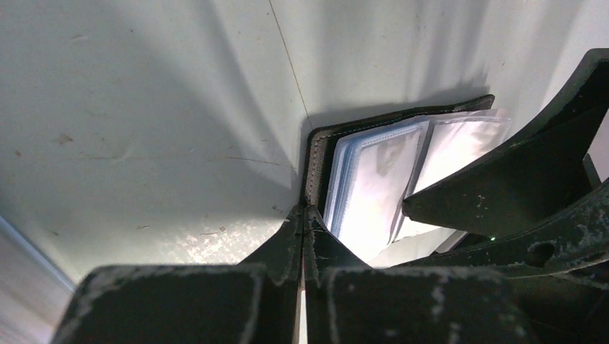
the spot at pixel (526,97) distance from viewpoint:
10.1 inches.
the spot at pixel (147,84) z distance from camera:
3.4 inches.
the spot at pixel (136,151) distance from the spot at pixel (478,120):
8.0 inches.
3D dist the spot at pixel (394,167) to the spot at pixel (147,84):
4.8 inches.
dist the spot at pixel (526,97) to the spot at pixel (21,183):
12.6 inches.
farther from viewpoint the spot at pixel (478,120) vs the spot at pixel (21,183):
The spot at pixel (478,120).
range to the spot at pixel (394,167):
6.5 inches.
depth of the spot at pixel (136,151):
3.7 inches.
